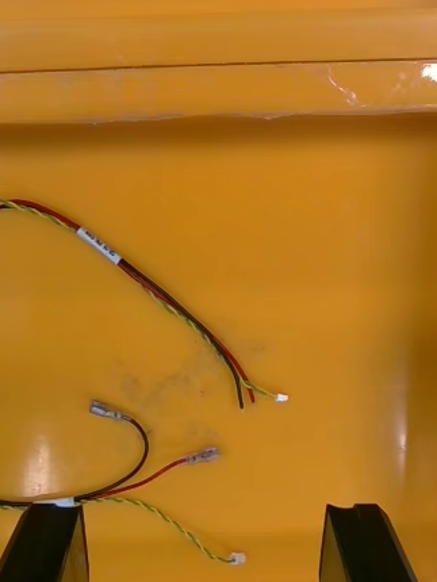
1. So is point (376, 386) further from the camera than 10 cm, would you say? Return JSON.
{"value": true}
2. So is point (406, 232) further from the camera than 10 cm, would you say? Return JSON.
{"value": true}
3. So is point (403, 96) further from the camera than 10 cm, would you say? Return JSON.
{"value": true}
